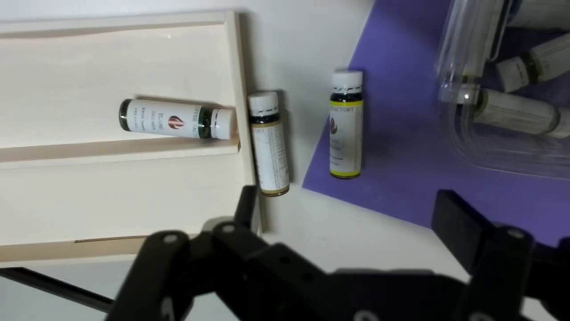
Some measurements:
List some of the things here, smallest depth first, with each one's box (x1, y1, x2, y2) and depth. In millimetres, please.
- clear plastic container: [436, 0, 570, 179]; 212 mm
- small glass bottle: [497, 33, 570, 92]; 214 mm
- small glass bottle: [119, 99, 236, 140]; 223 mm
- small glass bottle: [473, 90, 570, 138]; 228 mm
- small glass bottle: [248, 92, 289, 197]; 233 mm
- small glass bottle: [329, 70, 363, 179]; 236 mm
- purple paper sheet: [303, 0, 570, 245]; 265 mm
- white wooden tray: [0, 12, 255, 266]; 267 mm

